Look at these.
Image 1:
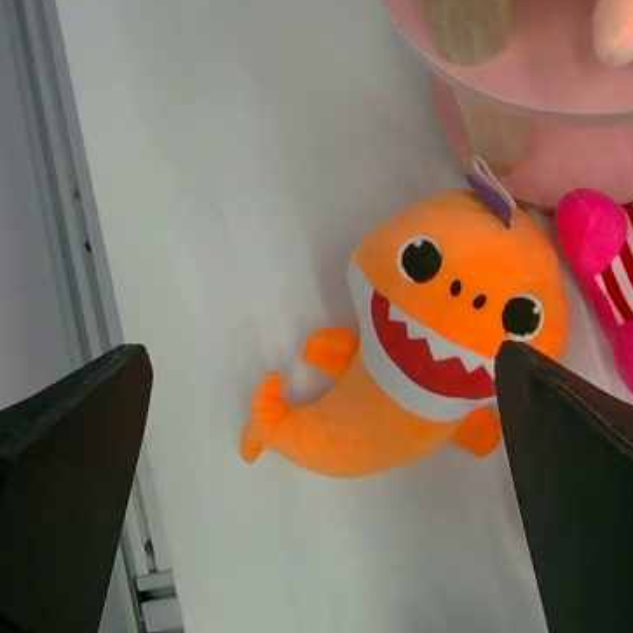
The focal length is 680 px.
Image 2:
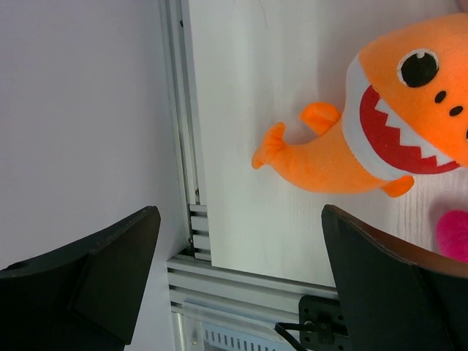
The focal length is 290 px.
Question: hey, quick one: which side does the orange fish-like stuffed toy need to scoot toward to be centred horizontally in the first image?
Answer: Left.

